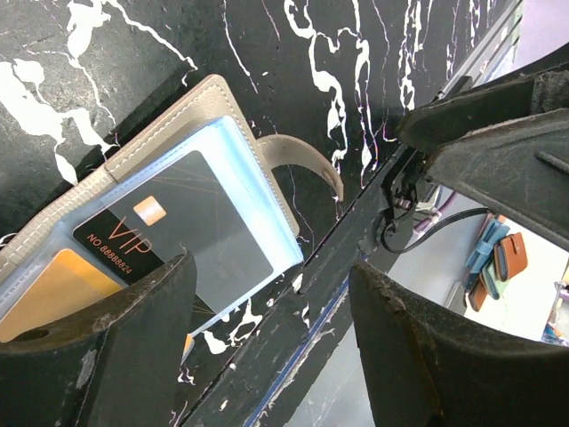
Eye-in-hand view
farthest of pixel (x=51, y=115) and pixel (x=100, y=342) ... pixel (x=51, y=115)
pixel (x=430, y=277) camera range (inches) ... 22
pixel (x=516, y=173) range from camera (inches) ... 5
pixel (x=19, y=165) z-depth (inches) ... 5
